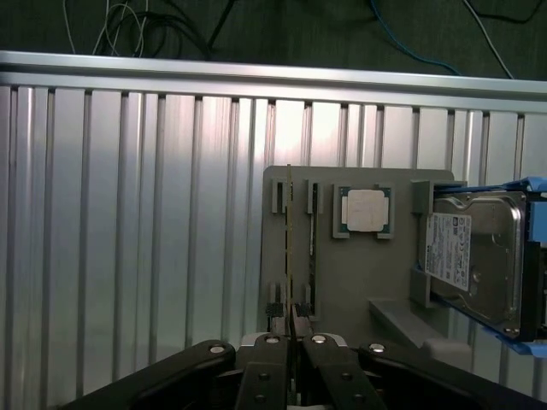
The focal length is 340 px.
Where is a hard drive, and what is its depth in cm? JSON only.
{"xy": [494, 284], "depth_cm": 23.8}
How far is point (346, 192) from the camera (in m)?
0.350
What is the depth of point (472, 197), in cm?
27.4
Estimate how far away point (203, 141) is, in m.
0.368
